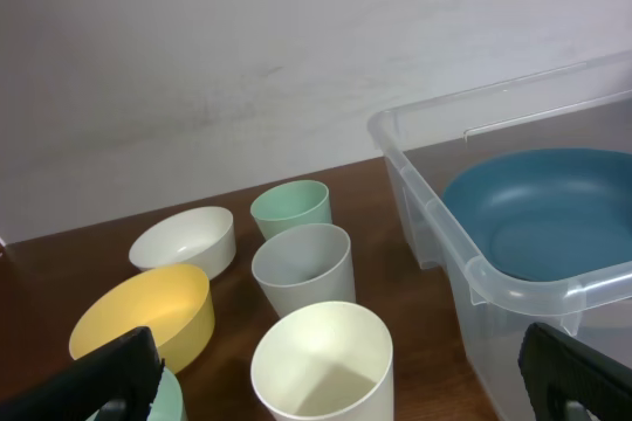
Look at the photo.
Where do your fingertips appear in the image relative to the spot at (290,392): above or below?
above
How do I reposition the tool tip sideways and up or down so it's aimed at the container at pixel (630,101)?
right 11.7 inches, up 0.1 inches
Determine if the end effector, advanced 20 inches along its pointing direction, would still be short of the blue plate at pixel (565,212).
nope
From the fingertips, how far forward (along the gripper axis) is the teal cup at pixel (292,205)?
approximately 11.4 inches
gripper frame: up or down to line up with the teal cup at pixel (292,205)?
down
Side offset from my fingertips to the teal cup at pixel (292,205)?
left 2.2 inches
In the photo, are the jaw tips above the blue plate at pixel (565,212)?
nope
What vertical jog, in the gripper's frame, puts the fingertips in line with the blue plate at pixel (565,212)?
down 3.4 inches
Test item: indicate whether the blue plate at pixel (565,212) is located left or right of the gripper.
right
